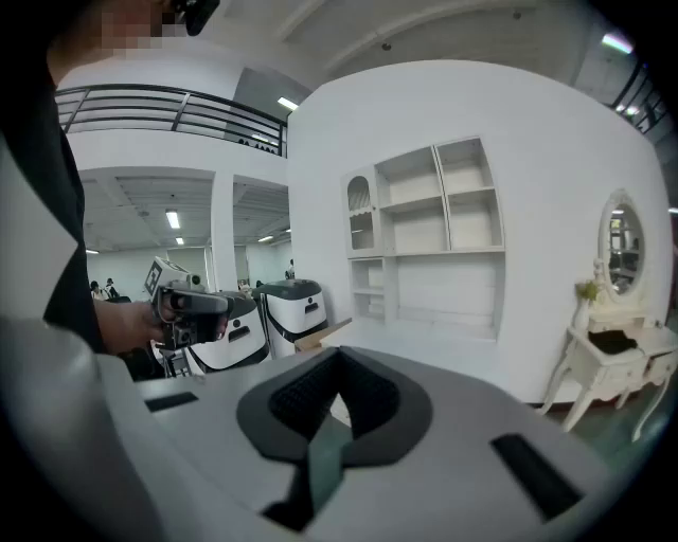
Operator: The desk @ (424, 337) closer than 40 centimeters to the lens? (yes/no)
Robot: No.
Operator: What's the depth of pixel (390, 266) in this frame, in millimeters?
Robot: About 1076 millimeters.
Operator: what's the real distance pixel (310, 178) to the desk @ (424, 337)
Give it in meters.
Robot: About 1.909 meters.
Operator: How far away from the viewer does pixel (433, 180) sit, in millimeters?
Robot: About 930 millimeters.
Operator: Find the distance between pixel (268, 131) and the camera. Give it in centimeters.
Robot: About 194.3 centimeters.
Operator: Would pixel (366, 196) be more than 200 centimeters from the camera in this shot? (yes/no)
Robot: No.
